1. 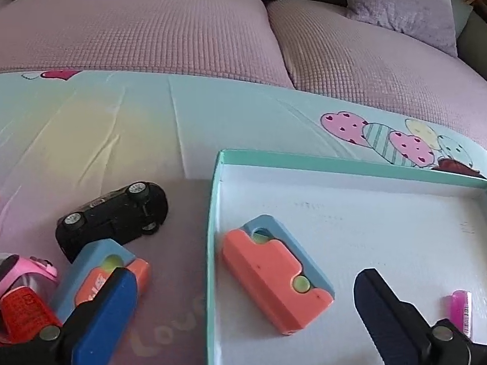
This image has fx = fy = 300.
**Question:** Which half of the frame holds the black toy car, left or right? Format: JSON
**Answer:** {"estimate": "left"}

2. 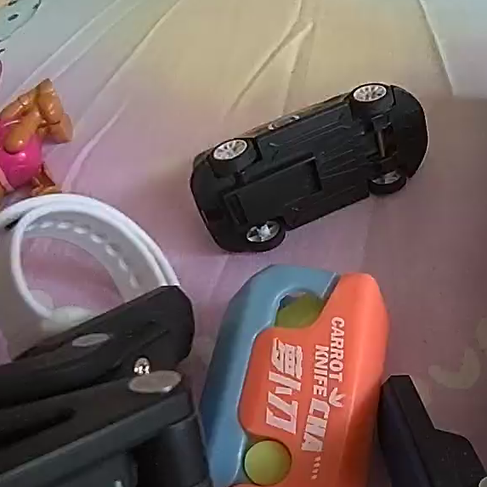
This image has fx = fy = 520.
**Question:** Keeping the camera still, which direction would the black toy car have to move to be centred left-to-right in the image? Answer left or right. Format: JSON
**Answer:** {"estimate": "left"}

